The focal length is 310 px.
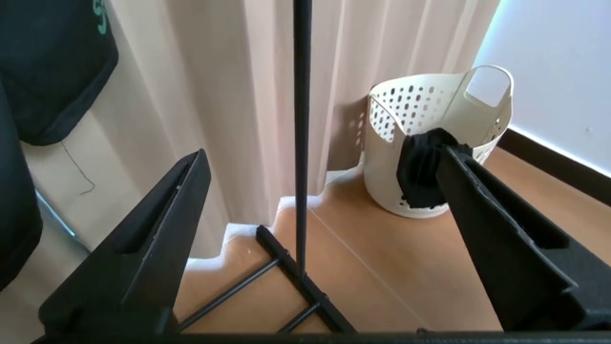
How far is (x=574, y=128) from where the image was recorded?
104.8 cm

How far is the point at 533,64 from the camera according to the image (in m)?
1.065

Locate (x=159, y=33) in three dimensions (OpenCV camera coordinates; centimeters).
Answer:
(-22.9, -22.4, 50.6)

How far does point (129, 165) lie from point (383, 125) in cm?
66.0

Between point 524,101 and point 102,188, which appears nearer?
point 102,188

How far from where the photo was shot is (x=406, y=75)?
102.1 cm

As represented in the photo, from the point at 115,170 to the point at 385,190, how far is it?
718 mm

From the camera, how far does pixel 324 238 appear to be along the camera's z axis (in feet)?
3.128

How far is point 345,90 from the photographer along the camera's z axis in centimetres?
88.8

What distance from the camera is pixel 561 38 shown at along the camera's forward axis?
978 millimetres

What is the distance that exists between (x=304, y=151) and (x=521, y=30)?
1.019m

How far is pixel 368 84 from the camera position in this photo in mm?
893

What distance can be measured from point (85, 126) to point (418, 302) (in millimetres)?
835

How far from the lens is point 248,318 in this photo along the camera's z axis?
78.0 cm

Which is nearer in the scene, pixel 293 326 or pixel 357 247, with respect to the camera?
pixel 293 326

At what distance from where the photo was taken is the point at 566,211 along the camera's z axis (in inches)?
40.69

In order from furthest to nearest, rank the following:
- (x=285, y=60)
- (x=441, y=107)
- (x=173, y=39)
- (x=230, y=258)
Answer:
1. (x=441, y=107)
2. (x=230, y=258)
3. (x=285, y=60)
4. (x=173, y=39)

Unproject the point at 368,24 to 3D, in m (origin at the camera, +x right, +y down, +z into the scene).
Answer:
(0.167, -0.362, 0.766)

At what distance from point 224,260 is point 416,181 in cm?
57.0

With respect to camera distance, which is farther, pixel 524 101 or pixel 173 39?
pixel 524 101

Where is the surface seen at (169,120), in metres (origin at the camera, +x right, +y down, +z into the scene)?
(-0.234, -0.091, 0.558)

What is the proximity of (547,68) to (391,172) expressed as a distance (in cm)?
69.1

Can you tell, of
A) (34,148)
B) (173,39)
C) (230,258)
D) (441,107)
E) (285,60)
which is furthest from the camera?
(441,107)
